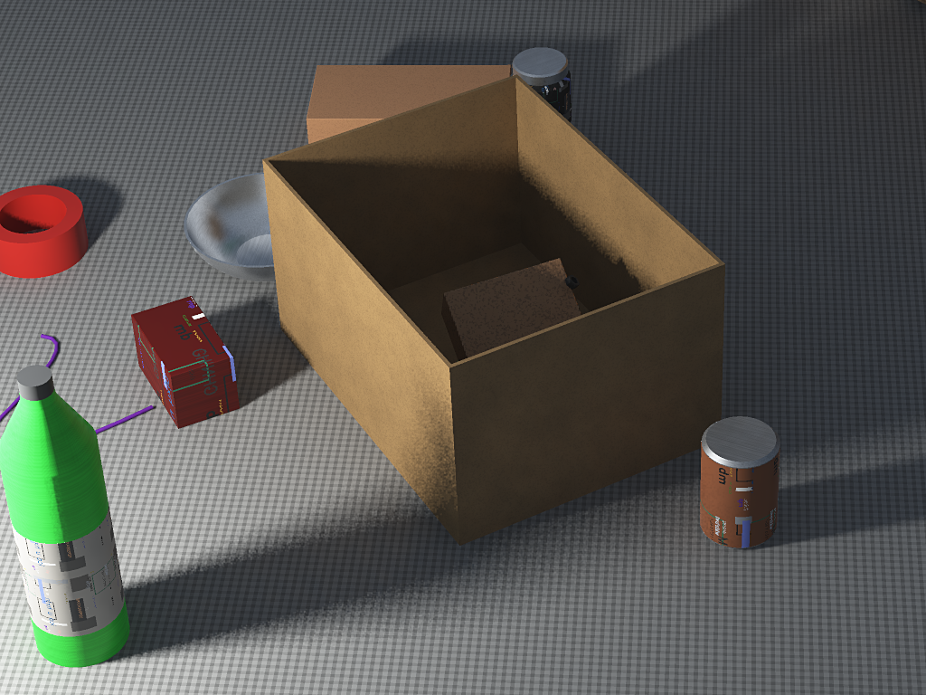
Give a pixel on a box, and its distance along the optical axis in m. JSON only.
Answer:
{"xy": [185, 362], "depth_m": 2.599}

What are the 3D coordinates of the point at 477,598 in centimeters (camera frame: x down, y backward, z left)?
(23.7, -241.1, -1.4)

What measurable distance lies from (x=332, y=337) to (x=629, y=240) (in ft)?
1.045

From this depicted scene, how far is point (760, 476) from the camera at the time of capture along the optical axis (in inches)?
94.14

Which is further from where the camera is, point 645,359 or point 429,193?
point 429,193

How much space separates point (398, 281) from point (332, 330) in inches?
8.29

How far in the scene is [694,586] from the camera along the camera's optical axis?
2411 mm

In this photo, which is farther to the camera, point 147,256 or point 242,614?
point 147,256

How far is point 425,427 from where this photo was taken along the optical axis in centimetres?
244.4

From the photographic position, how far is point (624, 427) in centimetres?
249.4

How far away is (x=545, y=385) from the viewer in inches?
94.78

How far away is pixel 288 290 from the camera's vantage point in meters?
2.679

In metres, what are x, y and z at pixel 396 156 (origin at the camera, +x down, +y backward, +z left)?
(-0.201, -2.693, 0.070)

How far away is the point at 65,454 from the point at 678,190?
3.140 feet

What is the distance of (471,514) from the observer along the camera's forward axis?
2453mm

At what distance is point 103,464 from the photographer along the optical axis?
2.586 m

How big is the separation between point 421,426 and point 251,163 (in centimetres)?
65.6
